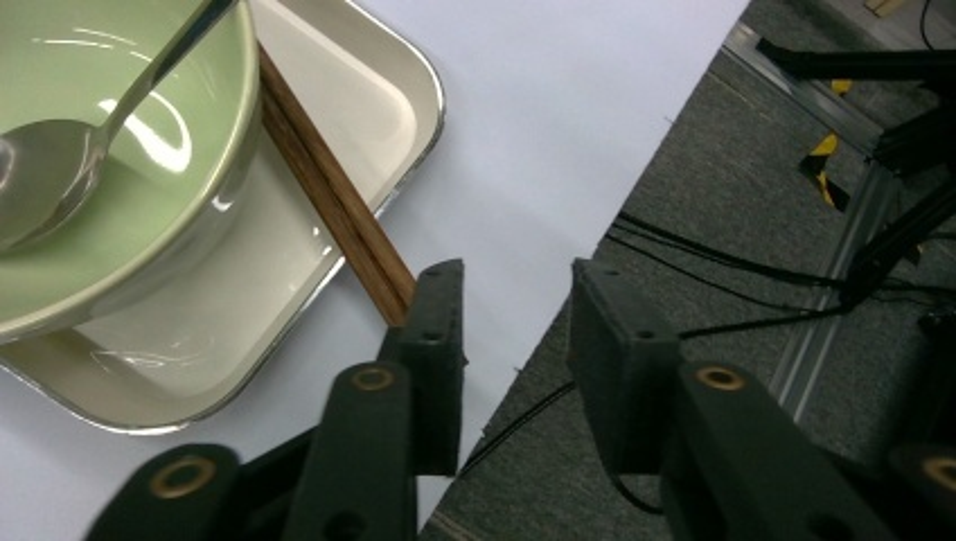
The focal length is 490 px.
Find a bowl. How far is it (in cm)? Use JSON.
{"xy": [167, 181], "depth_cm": 15.1}
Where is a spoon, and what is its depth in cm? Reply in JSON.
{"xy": [55, 152], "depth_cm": 13.2}
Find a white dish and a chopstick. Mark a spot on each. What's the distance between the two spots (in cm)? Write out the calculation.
White dish: pixel (149, 366), depth: about 14.8 cm
Chopstick: pixel (373, 258), depth: about 15.5 cm
Offset in the image plane: about 7.5 cm
Depth offset = 15.5 - 14.8 = 0.7 cm
Total distance = sqrt(offset in the image plane^2 + depth offset^2) = sqrt(7.5^2 + 0.7^2) = 7.5 cm
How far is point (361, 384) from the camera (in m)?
0.070
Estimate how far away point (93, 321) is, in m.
0.147
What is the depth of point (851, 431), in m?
0.894
